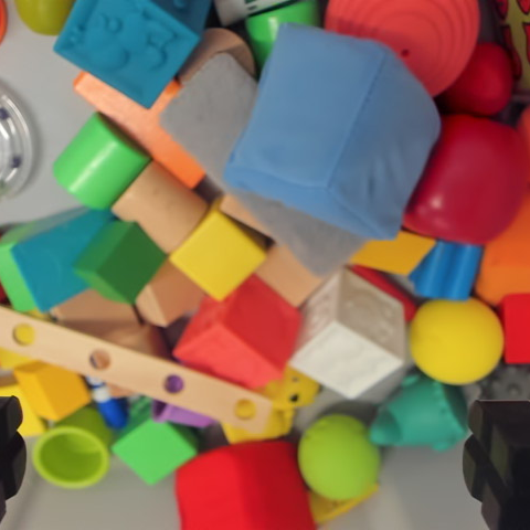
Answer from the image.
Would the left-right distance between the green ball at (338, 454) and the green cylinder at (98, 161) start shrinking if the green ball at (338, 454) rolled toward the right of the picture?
no
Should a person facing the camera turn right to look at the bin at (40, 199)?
yes
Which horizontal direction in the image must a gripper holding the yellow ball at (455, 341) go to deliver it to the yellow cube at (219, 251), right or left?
left
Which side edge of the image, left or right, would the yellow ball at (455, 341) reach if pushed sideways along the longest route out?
left
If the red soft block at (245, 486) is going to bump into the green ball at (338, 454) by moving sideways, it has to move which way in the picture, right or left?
right
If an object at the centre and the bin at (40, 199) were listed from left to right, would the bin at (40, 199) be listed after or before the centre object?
before
